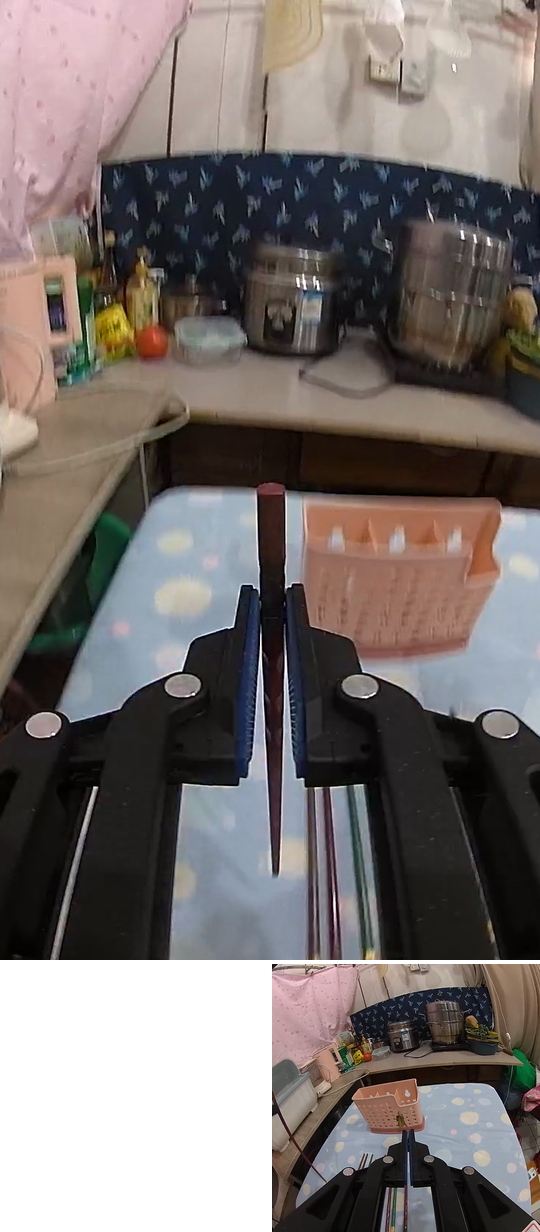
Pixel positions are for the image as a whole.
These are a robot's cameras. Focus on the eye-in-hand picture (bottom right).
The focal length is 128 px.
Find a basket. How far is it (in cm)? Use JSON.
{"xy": [387, 1106], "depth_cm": 33.9}
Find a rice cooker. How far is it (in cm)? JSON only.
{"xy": [402, 1036], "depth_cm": 90.7}
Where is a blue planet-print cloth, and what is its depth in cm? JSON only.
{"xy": [469, 1135], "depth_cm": 32.6}
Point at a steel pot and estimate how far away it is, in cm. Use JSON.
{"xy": [443, 1024], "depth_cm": 71.7}
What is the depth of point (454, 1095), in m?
0.485
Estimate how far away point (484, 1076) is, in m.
0.792
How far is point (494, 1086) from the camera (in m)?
0.826
